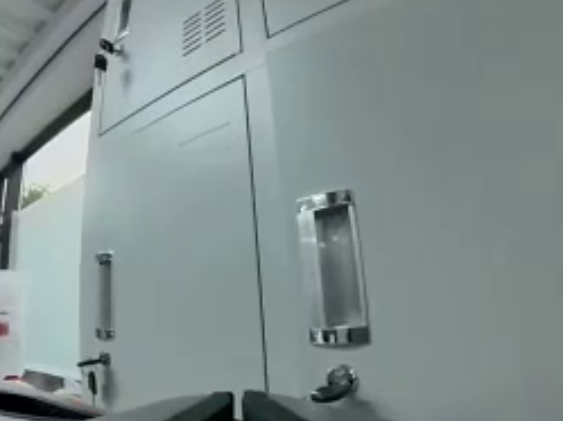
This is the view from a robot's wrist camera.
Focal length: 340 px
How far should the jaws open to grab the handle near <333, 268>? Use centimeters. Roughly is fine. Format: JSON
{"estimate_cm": 5}

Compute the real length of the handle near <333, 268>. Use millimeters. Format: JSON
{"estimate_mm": 110}

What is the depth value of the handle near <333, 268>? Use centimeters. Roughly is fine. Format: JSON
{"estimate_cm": 24}

